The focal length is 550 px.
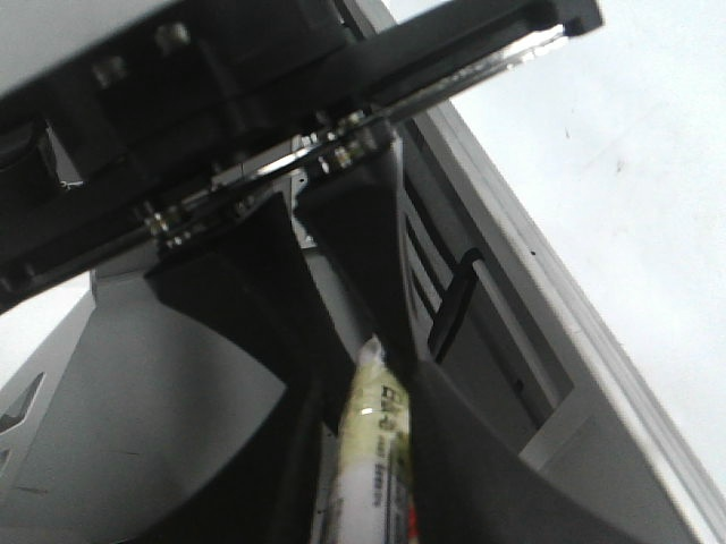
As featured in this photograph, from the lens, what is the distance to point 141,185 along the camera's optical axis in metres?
0.110

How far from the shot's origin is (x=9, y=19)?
3.77 inches

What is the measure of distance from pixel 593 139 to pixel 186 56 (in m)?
0.285

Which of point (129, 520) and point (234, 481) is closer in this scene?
point (234, 481)

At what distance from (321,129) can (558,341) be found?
0.240m

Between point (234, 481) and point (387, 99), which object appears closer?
point (234, 481)

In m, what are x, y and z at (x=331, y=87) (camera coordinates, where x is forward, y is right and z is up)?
(0.108, -0.007, 0.033)

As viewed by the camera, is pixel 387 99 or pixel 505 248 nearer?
pixel 387 99

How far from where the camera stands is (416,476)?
104 mm

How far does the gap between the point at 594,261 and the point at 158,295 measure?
24.5cm

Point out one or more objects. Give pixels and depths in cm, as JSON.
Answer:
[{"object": "shiny silver metal bar", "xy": [340, 130], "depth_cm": 11.2}]

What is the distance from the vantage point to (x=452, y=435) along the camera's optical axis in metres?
0.085

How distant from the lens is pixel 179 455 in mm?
1113

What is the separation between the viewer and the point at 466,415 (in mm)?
91

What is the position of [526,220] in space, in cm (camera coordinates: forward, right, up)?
(33.1, 9.5, 2.4)

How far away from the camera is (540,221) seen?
329mm

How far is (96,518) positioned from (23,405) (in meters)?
0.781

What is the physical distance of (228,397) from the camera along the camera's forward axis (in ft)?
3.939
